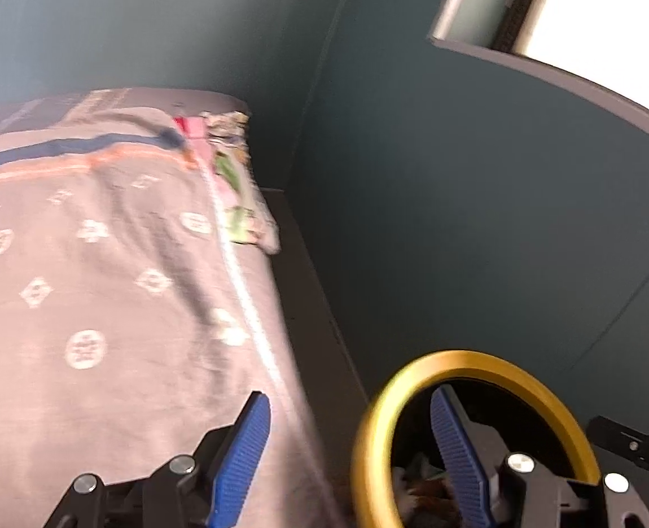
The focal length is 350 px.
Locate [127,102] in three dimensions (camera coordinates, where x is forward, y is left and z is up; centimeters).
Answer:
(101.1, 70.9, 60.2)

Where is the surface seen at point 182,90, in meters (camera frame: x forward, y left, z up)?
(1.256, 0.604, 0.748)

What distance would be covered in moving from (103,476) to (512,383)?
401 mm

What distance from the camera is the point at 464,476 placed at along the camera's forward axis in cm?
7.3

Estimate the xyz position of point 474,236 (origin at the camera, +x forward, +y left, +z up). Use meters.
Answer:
(0.578, -0.265, 0.054)

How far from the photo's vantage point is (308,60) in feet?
4.479

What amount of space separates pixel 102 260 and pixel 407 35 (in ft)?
2.914

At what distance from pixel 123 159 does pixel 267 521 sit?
585 millimetres

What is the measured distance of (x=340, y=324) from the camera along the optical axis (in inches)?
41.98

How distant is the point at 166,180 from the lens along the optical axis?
492mm

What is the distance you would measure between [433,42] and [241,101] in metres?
0.935

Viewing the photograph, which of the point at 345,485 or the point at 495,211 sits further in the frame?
the point at 495,211

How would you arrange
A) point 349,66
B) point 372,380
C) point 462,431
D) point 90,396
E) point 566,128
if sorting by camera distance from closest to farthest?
1. point 462,431
2. point 90,396
3. point 566,128
4. point 372,380
5. point 349,66

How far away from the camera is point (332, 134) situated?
1215mm

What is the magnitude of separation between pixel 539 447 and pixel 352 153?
94.7cm

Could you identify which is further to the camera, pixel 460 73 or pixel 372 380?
pixel 372 380

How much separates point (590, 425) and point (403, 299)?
0.610m

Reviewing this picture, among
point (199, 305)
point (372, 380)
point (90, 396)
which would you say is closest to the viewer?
point (90, 396)

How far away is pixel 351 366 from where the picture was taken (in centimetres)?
97.4

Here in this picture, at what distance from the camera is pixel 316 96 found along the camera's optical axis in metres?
1.404

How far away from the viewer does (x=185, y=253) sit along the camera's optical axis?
397mm

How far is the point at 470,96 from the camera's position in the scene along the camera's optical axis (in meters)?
0.581

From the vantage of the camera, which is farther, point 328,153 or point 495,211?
point 328,153
